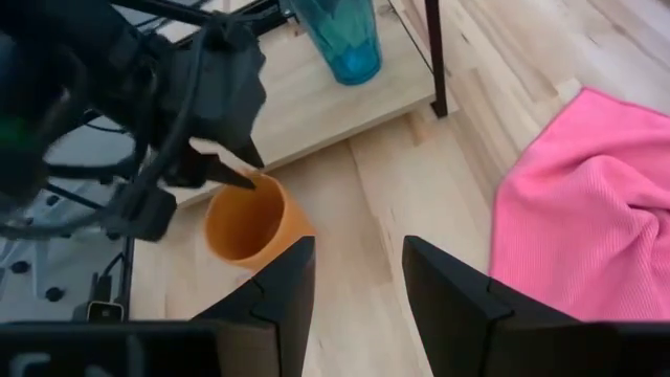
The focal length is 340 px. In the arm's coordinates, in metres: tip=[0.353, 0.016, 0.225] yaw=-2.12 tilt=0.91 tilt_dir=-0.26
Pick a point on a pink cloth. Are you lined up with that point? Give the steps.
Pink cloth: at (586, 199)
Spot straight below the gripper: (433, 329)
Offset right in the image ≈ 0.139 m
Offset up in the image ≈ 0.091 m
Image right, in the arm's axes = (cos(yaw), sin(yaw)) = (cos(-2.12), sin(-2.12)) = (-0.522, -0.853)
Image up, in the arm's axes = (-sin(yaw), cos(yaw)) = (0.853, -0.522)
Move = offset right × image right + offset up × image up = 0.139 × (-0.522, -0.853) + 0.091 × (0.853, -0.522) = (0.005, -0.166) m
Target = tip + move = (0.353, 0.016) + (0.005, -0.166) = (0.358, -0.150) m
Distance to move = √(0.005² + (-0.166)²) = 0.166 m
Lined up (within 0.02 m)? 0.166 ≥ 0.02, so no
